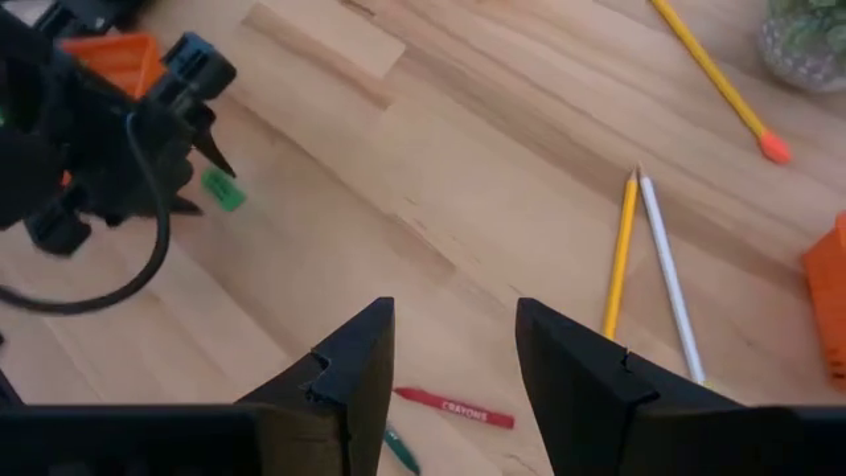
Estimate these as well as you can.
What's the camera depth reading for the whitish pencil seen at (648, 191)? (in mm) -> 314
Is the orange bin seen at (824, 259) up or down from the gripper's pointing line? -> down
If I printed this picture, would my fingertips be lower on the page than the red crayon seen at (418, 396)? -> no
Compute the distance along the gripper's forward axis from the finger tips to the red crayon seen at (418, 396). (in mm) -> 156
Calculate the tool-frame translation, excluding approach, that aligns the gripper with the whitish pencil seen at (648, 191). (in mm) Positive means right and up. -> (157, -21)
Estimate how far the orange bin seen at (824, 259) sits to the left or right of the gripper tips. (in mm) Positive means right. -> 239
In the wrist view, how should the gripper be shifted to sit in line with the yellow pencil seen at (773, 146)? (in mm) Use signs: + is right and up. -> (242, 12)
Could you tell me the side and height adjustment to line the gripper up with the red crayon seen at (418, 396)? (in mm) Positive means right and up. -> (-12, -160)
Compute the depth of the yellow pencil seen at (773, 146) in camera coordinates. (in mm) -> 304
